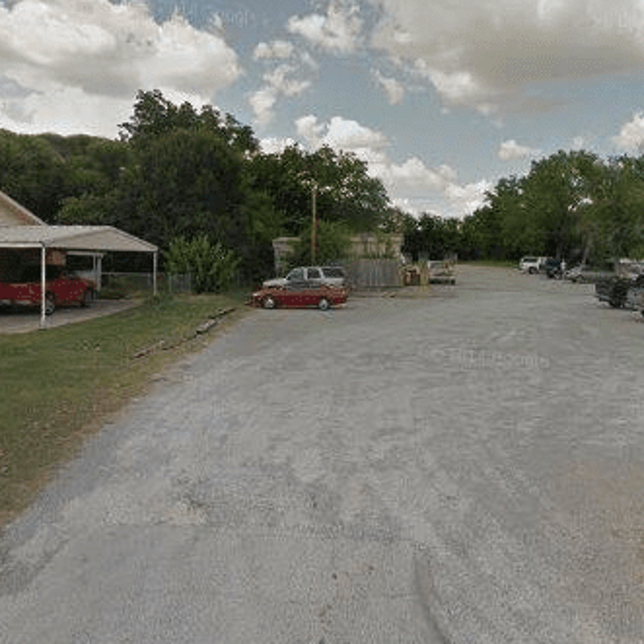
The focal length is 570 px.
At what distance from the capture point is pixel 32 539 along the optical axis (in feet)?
16.9

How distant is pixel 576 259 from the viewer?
64.9 m

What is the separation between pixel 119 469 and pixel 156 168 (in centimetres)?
2510

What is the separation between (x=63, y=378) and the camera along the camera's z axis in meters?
10.8

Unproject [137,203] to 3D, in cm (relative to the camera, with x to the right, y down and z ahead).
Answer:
(-946, -632, 2930)

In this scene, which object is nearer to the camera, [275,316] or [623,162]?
[275,316]

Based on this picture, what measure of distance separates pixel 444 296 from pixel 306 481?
2581cm

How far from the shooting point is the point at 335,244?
32.9 metres

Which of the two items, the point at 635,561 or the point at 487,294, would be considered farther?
the point at 487,294

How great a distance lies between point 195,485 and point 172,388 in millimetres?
4329

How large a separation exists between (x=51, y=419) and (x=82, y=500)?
293 centimetres

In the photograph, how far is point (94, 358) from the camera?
12575 millimetres

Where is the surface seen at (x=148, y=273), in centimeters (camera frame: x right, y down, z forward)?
(-940, -290, 3153)

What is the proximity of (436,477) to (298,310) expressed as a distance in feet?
57.8

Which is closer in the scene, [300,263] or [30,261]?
[30,261]

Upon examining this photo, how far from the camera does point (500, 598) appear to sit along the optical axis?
13.6ft

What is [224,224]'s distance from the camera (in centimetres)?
2925

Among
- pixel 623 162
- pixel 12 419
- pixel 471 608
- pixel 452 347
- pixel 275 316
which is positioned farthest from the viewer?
pixel 623 162

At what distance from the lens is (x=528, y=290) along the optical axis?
35350 mm

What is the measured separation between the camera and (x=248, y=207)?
30.8 m

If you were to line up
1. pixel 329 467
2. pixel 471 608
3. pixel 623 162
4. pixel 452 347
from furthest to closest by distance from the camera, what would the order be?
pixel 623 162 > pixel 452 347 > pixel 329 467 > pixel 471 608

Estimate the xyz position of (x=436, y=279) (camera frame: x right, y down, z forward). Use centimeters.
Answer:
(818, -327, 3961)

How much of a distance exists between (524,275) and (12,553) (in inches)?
2207
